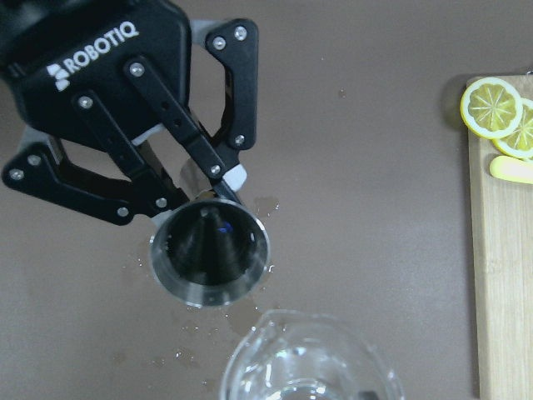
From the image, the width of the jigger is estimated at 0.045 metres.
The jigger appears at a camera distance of 0.167 metres.
